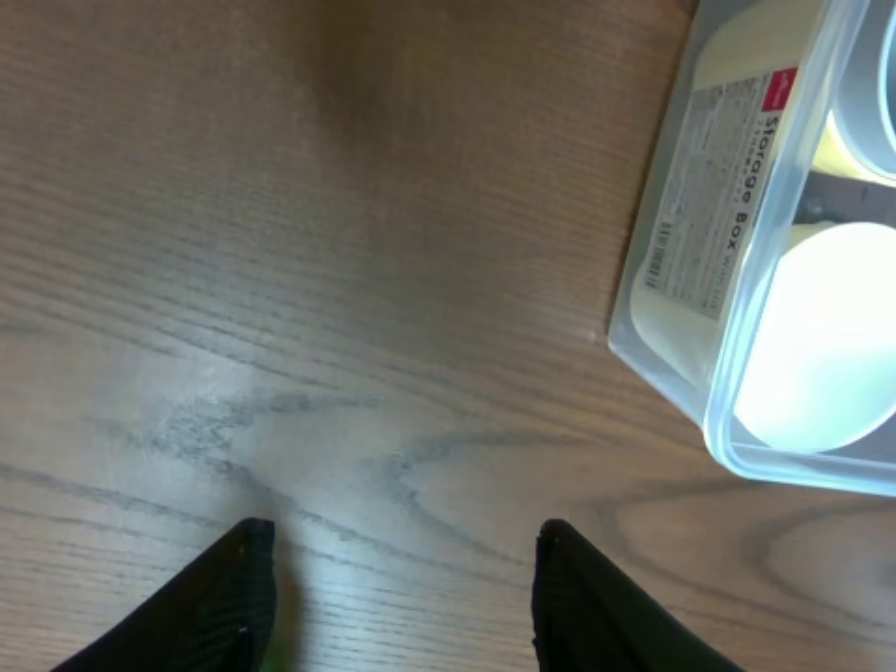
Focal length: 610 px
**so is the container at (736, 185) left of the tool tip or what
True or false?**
false

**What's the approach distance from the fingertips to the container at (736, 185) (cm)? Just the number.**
12.5

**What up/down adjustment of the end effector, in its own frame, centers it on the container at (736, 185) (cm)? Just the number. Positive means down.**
-3.3

